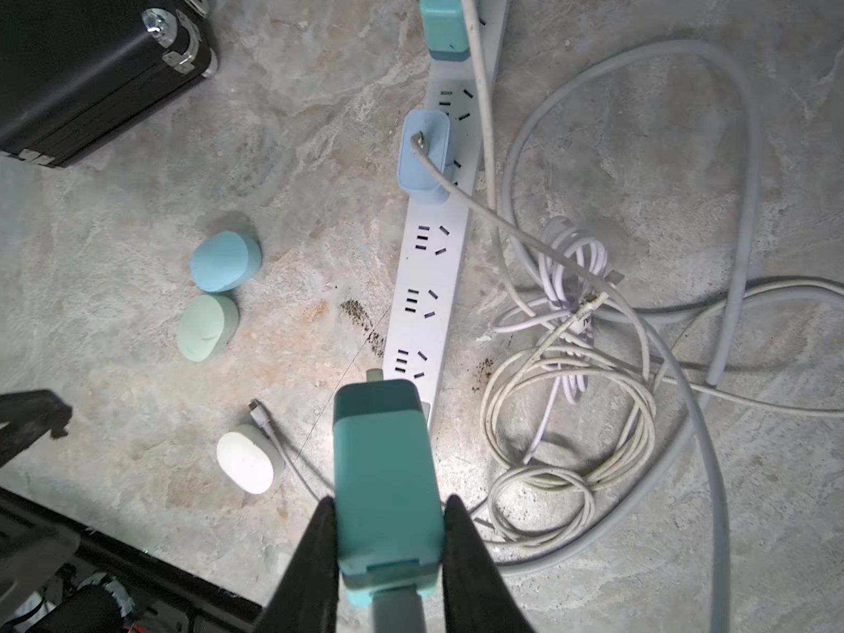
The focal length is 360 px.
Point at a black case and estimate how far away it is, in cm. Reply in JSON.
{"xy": [77, 71], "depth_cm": 27.6}
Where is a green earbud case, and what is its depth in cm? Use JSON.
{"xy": [206, 327], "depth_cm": 30.3}
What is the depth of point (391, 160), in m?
0.280
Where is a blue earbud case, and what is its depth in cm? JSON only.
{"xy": [225, 260], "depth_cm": 29.6}
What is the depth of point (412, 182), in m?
0.210
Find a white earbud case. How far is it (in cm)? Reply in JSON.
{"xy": [247, 457], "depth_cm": 30.4}
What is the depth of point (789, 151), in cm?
22.2
